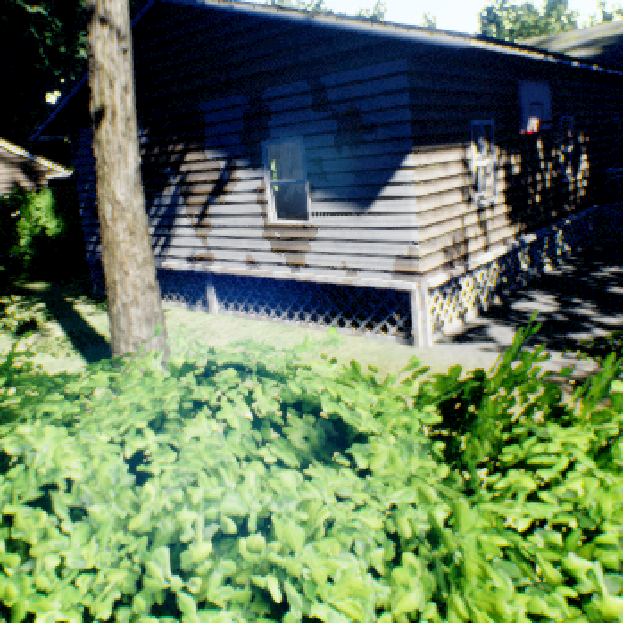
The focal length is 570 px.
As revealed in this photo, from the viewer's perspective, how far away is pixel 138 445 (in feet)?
7.30

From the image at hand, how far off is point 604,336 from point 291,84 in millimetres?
6377

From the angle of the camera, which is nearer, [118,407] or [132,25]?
[118,407]

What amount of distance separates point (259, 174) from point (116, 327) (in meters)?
4.16

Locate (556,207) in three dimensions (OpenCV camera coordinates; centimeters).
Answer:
(582, -255, 1381)

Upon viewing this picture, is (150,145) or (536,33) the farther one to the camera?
(536,33)

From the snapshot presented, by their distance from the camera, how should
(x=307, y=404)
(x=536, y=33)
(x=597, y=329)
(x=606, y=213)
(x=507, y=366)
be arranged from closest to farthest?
(x=507, y=366) < (x=307, y=404) < (x=597, y=329) < (x=606, y=213) < (x=536, y=33)

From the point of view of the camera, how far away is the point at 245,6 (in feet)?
29.3

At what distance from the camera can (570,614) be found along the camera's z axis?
1521mm

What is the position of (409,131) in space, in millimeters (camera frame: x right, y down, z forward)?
(1472, -2747, 8418)

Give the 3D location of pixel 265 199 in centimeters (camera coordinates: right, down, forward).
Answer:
(-90, -218, 1063)

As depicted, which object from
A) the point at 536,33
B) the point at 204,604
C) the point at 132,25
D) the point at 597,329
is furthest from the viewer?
the point at 536,33

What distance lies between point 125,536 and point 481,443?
1306 millimetres

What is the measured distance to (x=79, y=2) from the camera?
24.3 m

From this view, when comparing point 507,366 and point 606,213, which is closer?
point 507,366

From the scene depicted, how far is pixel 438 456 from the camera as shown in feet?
8.32

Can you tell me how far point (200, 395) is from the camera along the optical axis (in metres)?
2.32

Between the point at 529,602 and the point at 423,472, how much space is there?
3.04ft

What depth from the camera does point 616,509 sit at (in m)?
1.64

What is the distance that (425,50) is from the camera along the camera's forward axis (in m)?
7.90

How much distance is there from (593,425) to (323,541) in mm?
1180

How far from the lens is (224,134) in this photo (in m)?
10.9

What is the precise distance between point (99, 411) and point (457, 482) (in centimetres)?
168
